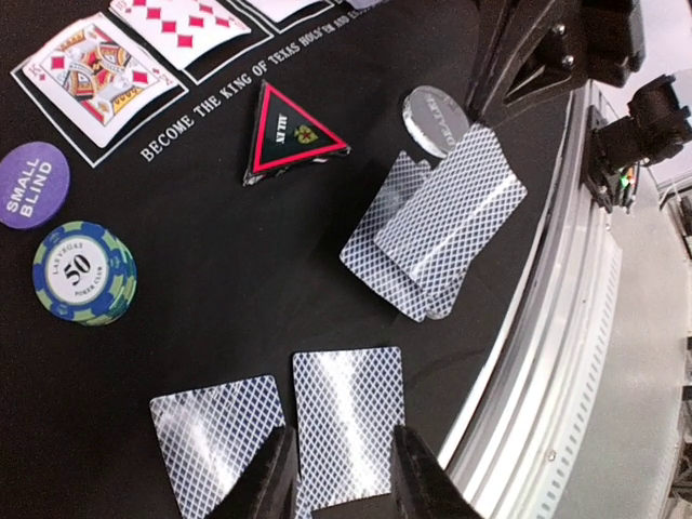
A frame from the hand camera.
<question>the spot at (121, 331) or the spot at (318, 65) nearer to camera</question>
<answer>spot at (121, 331)</answer>
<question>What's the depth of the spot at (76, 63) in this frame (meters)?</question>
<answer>0.154</answer>
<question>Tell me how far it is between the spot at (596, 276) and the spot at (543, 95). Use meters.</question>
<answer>0.260</answer>
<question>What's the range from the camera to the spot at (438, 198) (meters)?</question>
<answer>0.171</answer>
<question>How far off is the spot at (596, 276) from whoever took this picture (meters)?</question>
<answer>0.330</answer>
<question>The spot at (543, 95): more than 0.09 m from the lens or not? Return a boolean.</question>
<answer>True</answer>
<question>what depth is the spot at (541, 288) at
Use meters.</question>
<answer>0.286</answer>
